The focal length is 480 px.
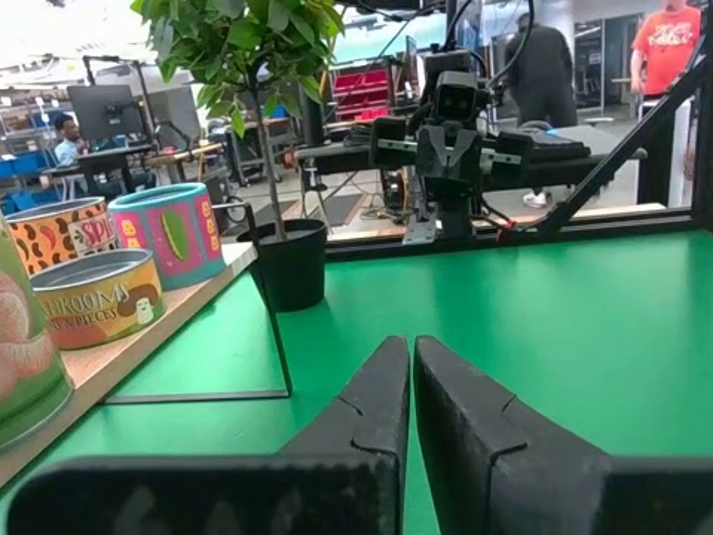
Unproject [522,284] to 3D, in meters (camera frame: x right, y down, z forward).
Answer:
(0.213, 0.022, 0.615)

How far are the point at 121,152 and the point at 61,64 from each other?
51.14 inches

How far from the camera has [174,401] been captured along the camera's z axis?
473 millimetres

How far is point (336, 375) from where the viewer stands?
477mm

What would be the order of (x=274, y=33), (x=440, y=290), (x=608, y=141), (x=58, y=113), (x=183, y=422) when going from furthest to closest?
(x=58, y=113) → (x=608, y=141) → (x=440, y=290) → (x=274, y=33) → (x=183, y=422)

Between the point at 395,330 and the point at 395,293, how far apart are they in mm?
107

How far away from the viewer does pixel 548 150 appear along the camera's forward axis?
110.1 centimetres

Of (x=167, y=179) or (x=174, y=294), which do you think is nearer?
(x=174, y=294)

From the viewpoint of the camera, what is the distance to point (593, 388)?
399mm

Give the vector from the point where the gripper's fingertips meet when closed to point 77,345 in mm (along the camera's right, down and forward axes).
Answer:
(-152, 19, 133)

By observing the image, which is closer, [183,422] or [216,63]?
[183,422]

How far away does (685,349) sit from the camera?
428 mm

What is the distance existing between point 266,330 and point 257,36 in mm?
328

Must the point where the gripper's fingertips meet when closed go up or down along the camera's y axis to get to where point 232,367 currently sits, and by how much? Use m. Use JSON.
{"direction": "down", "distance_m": 0.088}

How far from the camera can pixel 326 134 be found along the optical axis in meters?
1.31

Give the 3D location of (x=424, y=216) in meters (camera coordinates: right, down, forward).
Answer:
(0.124, -0.093, 0.881)

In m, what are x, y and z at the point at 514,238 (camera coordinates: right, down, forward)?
(0.253, -0.046, 0.765)

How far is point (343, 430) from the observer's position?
64 mm

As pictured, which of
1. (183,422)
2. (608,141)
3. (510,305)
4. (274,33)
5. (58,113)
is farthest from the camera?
(58,113)

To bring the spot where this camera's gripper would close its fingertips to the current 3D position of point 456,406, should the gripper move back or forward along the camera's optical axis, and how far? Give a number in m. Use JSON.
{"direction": "back", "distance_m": 0.039}

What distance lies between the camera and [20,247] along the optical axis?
292mm

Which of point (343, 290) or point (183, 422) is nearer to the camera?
point (183, 422)

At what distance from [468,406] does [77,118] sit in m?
5.37

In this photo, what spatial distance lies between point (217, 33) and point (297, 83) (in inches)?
3.91

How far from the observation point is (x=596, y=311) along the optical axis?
1.710 ft

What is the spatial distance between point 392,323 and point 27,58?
19.402 feet

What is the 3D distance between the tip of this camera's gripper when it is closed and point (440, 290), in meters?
0.54
